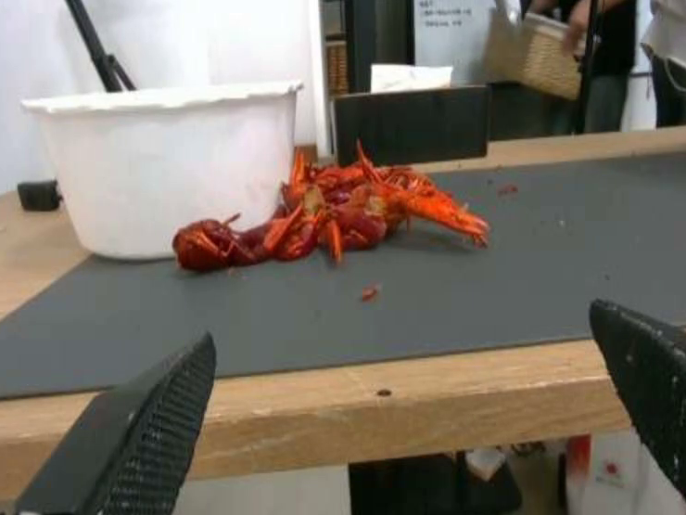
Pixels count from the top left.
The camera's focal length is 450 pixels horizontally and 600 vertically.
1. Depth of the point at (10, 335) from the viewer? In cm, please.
27.0
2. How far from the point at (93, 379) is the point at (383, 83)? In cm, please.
57.4
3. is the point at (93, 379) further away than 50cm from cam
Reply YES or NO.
NO
